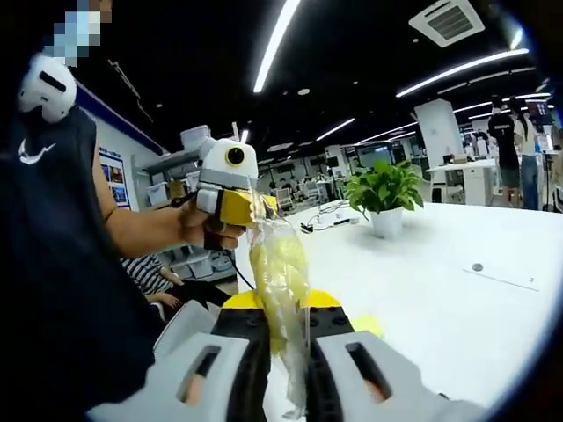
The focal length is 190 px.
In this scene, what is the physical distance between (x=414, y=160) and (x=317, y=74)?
388.3cm

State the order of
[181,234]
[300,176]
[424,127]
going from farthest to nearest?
[300,176] > [424,127] > [181,234]

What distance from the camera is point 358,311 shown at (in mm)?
365

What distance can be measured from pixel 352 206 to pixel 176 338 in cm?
79.7

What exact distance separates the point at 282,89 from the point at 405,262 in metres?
3.364

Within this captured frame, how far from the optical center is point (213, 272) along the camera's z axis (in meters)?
2.224

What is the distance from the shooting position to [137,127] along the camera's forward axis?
220.4 cm

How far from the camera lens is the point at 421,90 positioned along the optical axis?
9.426ft

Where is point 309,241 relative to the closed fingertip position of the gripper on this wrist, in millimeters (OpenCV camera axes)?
(126, 117, 829)

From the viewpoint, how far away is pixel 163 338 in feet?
0.669

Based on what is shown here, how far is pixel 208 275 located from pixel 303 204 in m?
3.616

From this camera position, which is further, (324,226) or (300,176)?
(300,176)

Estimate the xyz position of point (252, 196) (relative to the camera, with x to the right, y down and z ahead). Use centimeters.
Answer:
(-2.2, -0.8, 12.8)

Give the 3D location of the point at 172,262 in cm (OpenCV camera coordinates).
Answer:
(-156.9, 76.8, 222.5)

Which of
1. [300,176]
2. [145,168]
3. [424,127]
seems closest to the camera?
[145,168]

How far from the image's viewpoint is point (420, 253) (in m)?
0.484

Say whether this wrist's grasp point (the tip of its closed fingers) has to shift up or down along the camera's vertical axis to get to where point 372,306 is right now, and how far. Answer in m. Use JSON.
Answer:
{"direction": "down", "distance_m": 0.180}

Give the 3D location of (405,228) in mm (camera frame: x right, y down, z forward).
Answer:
(561, 90, 717)

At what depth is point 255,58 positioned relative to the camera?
6.218ft

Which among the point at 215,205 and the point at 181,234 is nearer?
the point at 215,205

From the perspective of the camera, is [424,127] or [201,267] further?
[424,127]

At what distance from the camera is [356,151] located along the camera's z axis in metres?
5.185

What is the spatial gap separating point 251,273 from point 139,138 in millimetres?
3198

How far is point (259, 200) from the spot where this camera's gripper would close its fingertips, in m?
0.066

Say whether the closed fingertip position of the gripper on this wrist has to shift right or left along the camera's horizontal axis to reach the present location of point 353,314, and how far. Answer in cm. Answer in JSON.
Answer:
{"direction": "right", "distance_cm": 15.4}

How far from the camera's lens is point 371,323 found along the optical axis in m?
0.271

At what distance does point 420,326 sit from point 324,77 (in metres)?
3.540
